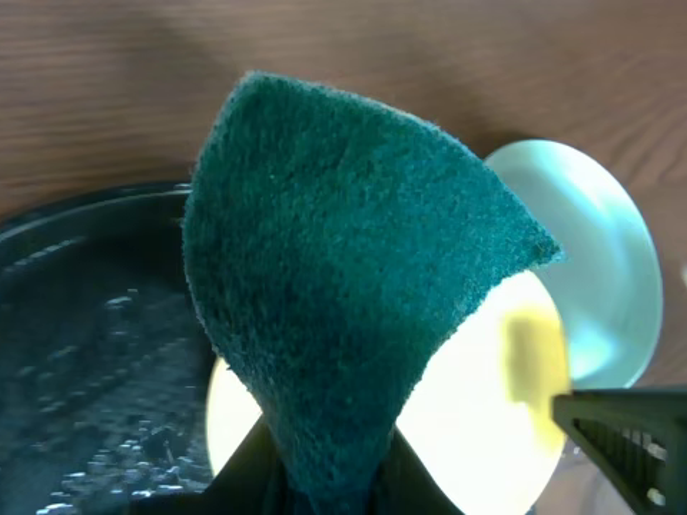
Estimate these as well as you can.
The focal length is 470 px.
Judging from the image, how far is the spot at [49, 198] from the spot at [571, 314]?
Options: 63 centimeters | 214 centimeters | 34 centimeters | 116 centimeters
34 centimeters
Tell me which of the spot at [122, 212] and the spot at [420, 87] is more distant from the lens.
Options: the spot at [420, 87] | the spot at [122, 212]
the spot at [420, 87]
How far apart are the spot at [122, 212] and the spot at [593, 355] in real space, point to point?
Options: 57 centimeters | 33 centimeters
33 centimeters
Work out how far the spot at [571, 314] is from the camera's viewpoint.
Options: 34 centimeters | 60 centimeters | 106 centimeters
34 centimeters
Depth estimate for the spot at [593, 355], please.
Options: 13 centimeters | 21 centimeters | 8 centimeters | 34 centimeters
34 centimeters
